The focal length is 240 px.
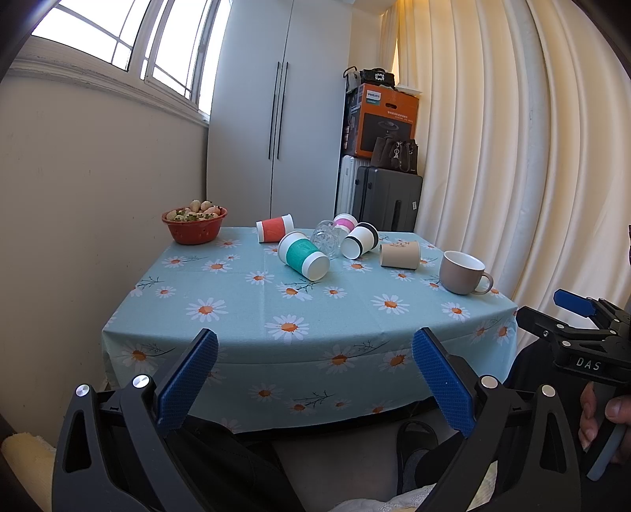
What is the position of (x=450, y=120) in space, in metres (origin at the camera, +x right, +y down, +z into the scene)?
(0.806, -0.864, 1.117)

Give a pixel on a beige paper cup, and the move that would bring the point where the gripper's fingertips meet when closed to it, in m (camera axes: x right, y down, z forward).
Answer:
(399, 255), offset (0.188, -0.054, 0.403)

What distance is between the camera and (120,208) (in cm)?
62.6

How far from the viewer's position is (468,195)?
3.583ft

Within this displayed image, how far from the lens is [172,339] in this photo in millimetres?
279

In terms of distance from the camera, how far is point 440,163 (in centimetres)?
126.2

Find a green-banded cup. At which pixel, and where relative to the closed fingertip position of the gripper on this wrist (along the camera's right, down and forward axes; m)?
(303, 256), offset (-0.025, -0.048, 0.324)

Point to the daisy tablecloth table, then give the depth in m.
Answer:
(245, 299), 0.386 m

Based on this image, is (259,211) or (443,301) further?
(259,211)

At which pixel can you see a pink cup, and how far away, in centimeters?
(344,221), 67.1 centimeters

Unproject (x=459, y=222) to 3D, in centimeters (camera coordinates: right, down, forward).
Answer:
(78.9, -22.7, 117.3)

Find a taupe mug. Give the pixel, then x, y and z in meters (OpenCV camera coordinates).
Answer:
(462, 272), at (0.292, 0.017, 0.427)

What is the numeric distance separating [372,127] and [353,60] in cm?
75.7

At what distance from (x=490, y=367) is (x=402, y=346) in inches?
11.70

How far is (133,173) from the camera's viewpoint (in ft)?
2.244

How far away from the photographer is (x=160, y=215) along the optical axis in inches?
38.88

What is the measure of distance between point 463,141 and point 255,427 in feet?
4.898

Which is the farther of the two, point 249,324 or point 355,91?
point 355,91

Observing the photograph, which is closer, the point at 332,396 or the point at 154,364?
the point at 154,364

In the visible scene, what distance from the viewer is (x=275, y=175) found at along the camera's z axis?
1.735 meters

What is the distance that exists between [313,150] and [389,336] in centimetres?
167.3

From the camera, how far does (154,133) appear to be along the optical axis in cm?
77.3

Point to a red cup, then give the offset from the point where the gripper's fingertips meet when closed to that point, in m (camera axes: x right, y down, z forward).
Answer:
[275, 227], offset (-0.106, -0.127, 0.485)
